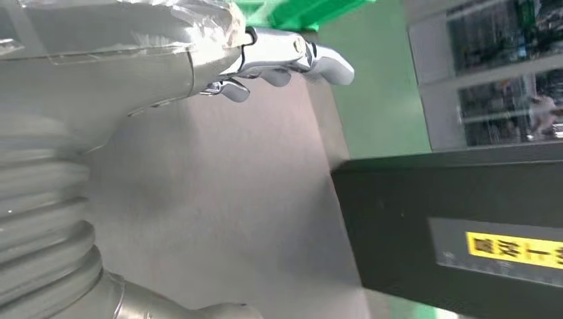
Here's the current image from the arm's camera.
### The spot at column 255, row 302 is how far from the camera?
8.8 in.

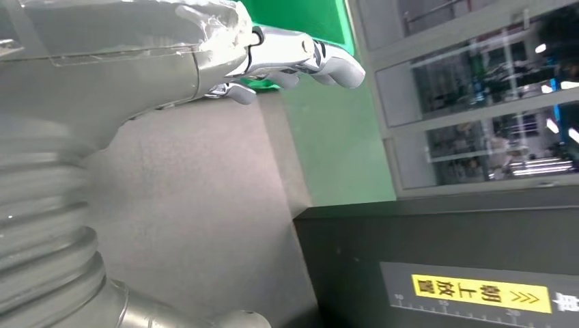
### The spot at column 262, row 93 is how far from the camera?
12.8 in.

